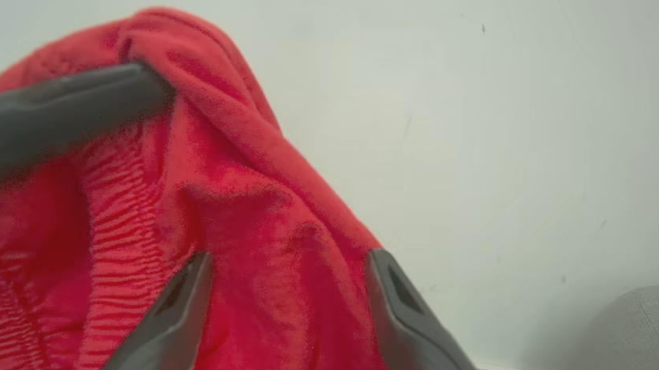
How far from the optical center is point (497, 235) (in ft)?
1.86

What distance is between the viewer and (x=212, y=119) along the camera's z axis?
4.60 inches

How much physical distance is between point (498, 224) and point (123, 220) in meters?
0.54

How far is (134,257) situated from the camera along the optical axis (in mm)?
110

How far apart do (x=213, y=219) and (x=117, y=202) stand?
0.094ft

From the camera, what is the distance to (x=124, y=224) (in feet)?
0.36

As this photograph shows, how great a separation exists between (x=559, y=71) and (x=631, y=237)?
0.24 m

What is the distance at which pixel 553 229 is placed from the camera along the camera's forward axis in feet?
1.78

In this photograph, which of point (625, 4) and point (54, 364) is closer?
point (54, 364)

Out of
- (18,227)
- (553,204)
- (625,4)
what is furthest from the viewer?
(553,204)

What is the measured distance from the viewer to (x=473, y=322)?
24.50 inches

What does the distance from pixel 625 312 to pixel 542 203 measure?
0.16 metres

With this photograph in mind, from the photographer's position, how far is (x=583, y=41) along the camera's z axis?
0.47m

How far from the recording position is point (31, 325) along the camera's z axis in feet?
0.35

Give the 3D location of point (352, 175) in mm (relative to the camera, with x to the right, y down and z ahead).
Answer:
(34, -14, 593)

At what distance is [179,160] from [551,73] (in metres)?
0.50

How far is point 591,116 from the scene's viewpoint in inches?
19.33

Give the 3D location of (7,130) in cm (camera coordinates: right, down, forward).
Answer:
(-7.4, -1.3, 8.5)

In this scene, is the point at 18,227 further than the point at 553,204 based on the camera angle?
No

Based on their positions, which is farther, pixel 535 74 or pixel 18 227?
pixel 535 74

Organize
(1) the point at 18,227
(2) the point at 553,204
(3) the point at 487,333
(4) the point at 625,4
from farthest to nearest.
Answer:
(3) the point at 487,333 → (2) the point at 553,204 → (4) the point at 625,4 → (1) the point at 18,227

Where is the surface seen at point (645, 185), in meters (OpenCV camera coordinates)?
(0.388, 0.001, 0.498)

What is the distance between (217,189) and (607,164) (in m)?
0.54
